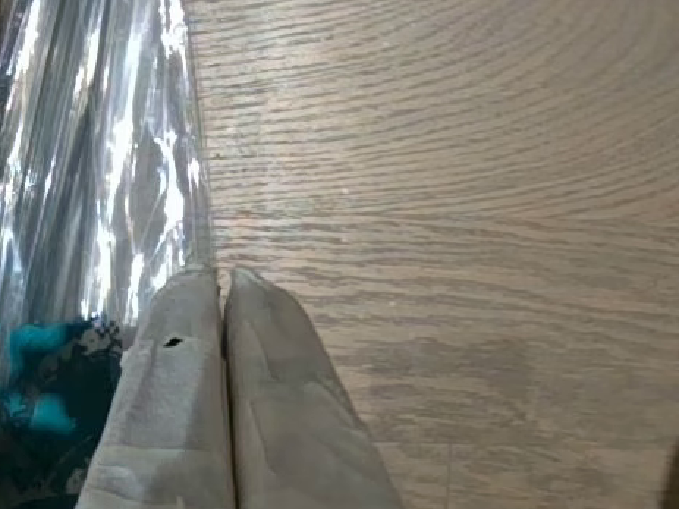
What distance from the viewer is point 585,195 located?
57.7 centimetres

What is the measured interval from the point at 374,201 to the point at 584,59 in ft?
0.449

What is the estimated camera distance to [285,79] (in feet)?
1.786

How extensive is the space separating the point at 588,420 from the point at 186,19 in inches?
12.61

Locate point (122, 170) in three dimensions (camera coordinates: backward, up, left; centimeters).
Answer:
(-47.0, 4.2, 10.9)

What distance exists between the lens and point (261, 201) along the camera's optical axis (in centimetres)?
54.3

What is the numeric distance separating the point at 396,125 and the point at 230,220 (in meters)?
0.106

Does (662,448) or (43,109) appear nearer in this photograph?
(43,109)

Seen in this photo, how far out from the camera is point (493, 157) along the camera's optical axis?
0.567 metres

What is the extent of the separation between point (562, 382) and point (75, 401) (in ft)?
0.935

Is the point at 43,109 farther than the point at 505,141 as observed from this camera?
No

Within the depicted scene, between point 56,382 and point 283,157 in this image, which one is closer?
point 56,382

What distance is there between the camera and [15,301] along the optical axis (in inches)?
17.50

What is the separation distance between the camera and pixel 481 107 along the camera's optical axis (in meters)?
0.565

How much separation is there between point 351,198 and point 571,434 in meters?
0.186

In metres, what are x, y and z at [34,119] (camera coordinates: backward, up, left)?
(-0.468, 0.069, 0.154)

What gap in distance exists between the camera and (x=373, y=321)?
21.89 inches

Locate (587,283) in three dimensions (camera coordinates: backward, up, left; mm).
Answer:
(-578, -18, -134)

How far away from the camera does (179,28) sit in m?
0.513

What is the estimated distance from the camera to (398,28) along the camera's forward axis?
1.821ft

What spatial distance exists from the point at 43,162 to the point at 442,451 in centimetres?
28.0
